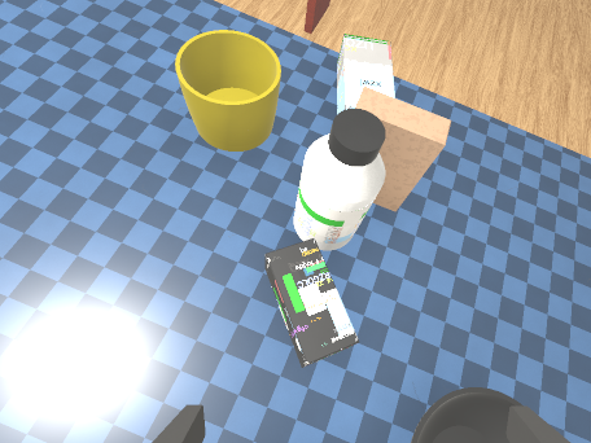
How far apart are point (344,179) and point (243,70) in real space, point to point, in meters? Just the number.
0.177
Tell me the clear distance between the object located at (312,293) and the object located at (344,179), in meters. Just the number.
0.006
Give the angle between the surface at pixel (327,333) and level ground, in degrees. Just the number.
0
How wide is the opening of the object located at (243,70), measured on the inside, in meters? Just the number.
0.071
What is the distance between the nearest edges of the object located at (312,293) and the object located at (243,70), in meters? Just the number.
0.105
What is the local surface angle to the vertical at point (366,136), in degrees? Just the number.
90
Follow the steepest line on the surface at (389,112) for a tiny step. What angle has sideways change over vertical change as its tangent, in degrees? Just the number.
90
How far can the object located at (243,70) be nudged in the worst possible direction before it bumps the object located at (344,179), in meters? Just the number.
0.061
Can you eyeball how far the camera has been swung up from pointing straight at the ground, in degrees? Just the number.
27
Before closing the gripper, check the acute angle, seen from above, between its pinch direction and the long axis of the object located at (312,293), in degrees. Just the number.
67
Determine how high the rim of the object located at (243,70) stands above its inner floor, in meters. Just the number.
0.052
